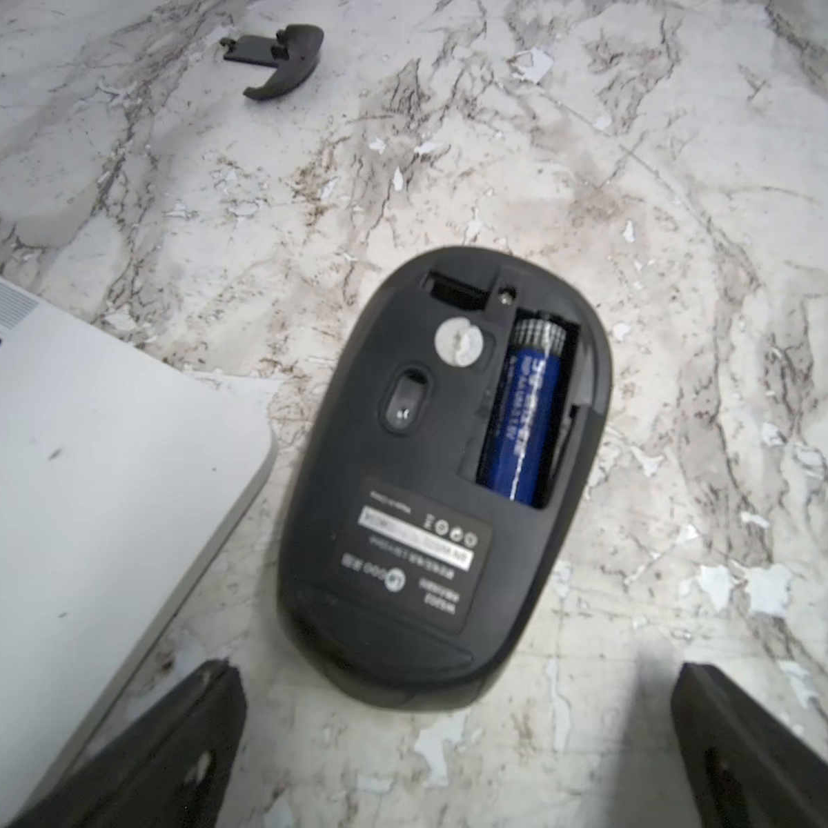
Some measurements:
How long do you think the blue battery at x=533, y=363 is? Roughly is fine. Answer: Approx. 4 cm
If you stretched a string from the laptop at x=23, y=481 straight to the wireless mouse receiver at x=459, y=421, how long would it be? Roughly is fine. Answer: Approx. 11 cm
